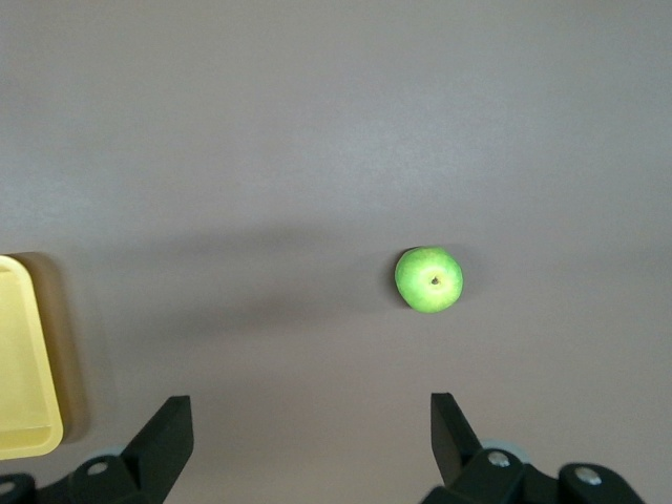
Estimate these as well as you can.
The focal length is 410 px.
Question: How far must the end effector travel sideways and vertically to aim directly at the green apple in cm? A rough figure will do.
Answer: Translate 11 centimeters right and 0 centimeters up.

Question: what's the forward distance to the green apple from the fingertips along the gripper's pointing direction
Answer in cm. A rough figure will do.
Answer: 29 centimeters in the pointing direction.

